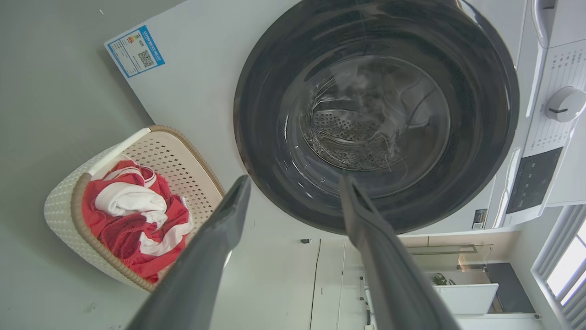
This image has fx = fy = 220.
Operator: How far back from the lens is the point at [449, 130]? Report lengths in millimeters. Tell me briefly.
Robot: The camera sees the point at [449, 130] at a depth of 376 mm.
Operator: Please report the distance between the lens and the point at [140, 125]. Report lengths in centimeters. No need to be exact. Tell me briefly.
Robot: Looking through the camera, the point at [140, 125] is about 49 cm away.
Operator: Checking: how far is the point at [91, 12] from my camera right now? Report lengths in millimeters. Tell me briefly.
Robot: Relative to the camera, the point at [91, 12] sits at a depth of 405 mm.
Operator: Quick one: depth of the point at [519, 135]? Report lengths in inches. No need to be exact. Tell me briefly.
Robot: Seen from the camera, the point at [519, 135] lies at a depth of 14 in.
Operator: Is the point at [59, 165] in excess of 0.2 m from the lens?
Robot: Yes.
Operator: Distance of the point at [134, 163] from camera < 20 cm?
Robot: No.
